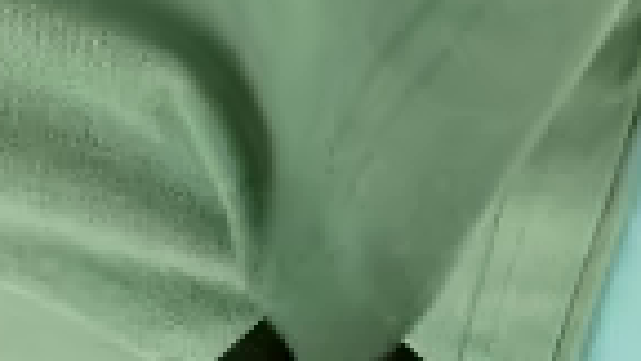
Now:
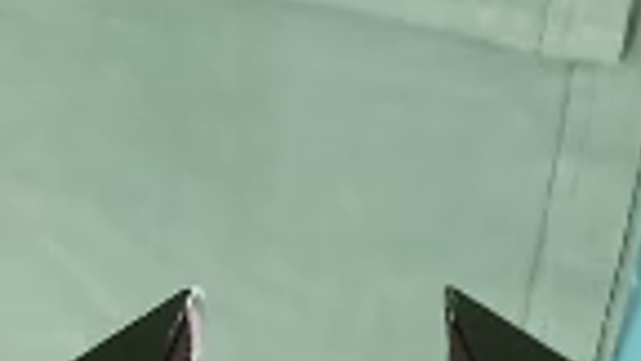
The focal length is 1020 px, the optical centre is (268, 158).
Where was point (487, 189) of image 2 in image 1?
out of view
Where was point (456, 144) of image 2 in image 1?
out of view
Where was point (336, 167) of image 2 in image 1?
out of view
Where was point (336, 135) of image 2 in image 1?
out of view
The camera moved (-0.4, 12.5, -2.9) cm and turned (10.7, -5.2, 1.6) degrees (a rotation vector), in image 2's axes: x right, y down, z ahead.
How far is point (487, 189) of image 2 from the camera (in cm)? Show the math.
Same point in image 1: out of view, so can't triangulate
Estimated depth ≈ 31.2 cm
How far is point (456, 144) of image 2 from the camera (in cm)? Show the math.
Same point in image 1: out of view, so can't triangulate
Estimated depth ≈ 31.1 cm
